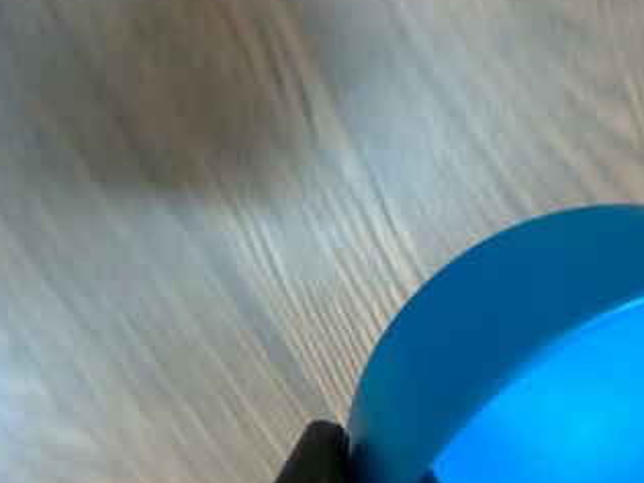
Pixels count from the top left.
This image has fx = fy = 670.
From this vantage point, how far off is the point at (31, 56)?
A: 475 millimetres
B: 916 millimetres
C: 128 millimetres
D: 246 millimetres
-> D
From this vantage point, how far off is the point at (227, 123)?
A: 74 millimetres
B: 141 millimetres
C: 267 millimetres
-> C
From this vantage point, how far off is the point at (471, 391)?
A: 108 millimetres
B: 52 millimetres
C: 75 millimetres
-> C
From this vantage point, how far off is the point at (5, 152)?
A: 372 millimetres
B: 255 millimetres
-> B
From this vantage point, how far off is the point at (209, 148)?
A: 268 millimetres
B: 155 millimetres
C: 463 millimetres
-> A
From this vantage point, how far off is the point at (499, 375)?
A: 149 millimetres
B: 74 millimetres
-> B
